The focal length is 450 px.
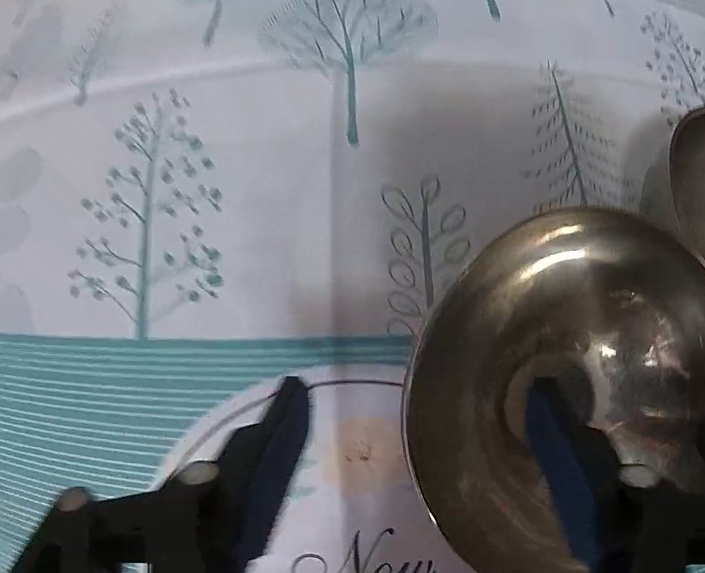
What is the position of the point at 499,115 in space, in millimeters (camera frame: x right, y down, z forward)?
(71, -85, 204)

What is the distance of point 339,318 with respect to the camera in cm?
18.3

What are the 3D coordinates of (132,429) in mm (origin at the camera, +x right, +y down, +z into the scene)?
(-97, 62, 174)

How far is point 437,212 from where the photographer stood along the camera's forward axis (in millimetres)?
192

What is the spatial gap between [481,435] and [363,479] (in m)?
0.065

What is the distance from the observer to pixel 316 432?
172 millimetres

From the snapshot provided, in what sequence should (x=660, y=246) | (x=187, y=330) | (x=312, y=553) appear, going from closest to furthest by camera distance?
(x=660, y=246)
(x=312, y=553)
(x=187, y=330)

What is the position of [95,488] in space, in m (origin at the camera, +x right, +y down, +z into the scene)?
(-0.120, 0.091, 0.167)

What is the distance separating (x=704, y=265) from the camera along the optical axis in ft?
0.367

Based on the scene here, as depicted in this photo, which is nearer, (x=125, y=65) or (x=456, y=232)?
(x=456, y=232)

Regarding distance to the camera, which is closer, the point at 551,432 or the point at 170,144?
the point at 551,432

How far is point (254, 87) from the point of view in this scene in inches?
8.31

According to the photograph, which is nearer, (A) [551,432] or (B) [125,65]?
(A) [551,432]

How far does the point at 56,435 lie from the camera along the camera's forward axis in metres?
0.173

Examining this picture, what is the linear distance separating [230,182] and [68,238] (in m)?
0.091

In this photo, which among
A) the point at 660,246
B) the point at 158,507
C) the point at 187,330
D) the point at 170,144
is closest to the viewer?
the point at 158,507

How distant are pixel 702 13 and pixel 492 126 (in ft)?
0.807

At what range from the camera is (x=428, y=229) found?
0.191 metres

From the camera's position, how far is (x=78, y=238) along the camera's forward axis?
0.195 meters

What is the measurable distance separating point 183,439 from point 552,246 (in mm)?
158

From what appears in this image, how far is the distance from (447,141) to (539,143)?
0.154 feet

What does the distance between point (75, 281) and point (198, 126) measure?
9.7 cm

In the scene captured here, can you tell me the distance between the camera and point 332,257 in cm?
18.9
